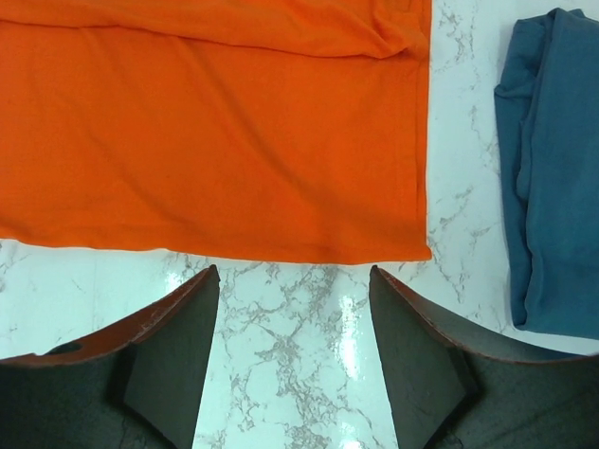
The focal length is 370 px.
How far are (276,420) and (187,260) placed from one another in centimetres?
14.1

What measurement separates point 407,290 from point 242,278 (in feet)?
0.64

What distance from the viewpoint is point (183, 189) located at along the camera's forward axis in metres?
0.30

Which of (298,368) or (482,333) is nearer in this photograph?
(482,333)

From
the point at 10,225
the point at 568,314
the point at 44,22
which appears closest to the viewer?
the point at 568,314

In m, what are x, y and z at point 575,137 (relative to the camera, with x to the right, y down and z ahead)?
(0.210, -0.066, 0.280)

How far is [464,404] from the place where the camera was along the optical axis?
65mm

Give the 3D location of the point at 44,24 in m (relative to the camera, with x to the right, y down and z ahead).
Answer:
(-0.223, -0.175, 0.319)

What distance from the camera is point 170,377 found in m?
0.09

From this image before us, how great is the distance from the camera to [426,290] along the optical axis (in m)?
0.29

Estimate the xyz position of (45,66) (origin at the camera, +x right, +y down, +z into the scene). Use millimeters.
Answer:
(-219, -136, 316)

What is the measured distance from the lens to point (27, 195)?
11.75 inches

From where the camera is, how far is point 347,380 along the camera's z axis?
0.28m

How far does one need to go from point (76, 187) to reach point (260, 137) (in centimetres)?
15.6

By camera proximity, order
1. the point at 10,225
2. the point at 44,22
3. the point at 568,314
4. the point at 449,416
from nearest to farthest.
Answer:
the point at 449,416
the point at 568,314
the point at 10,225
the point at 44,22

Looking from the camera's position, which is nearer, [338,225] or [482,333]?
[482,333]

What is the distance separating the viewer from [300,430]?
277 millimetres

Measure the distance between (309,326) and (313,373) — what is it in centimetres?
3.6

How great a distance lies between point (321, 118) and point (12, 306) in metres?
0.29

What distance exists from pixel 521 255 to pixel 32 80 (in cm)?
42.8

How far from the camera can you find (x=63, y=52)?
0.32 metres

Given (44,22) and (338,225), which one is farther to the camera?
(44,22)

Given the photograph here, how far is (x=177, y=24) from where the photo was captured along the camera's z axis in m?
0.31
